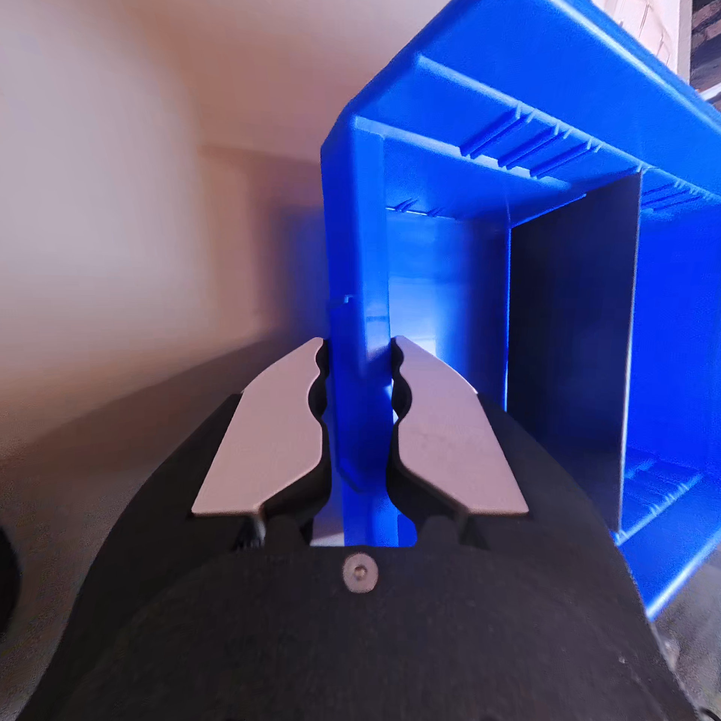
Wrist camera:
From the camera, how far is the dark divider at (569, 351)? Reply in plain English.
Depth: 18.3 cm.
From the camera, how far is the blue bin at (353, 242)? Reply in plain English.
Depth: 10.8 cm.
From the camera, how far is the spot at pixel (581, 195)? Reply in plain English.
Depth: 17.4 cm.
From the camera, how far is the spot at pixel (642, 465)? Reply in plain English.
Depth: 25.0 cm.
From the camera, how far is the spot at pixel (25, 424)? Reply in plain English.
Depth: 10.9 cm.
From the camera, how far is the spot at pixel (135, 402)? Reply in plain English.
Depth: 12.4 cm.
